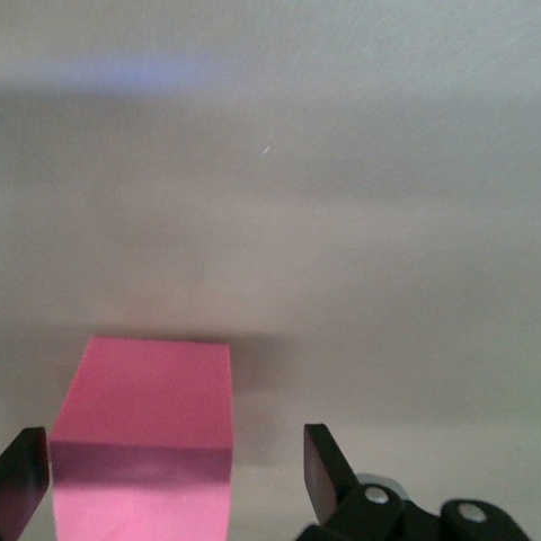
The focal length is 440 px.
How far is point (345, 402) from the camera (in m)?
0.201
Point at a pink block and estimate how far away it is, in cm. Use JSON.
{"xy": [140, 442], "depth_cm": 13.1}
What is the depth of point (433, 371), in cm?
19.0
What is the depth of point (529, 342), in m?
0.181
